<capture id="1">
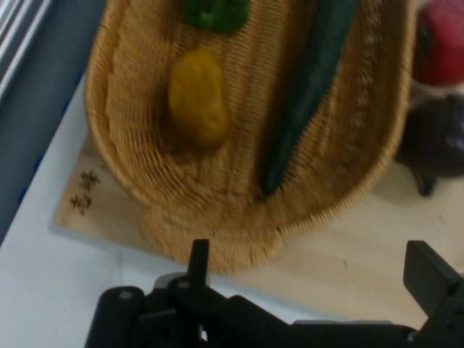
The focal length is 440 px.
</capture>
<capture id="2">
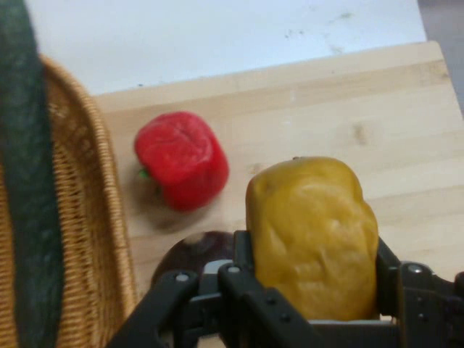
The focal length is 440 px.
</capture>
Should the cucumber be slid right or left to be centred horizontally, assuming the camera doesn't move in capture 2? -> right
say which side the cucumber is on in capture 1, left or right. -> right
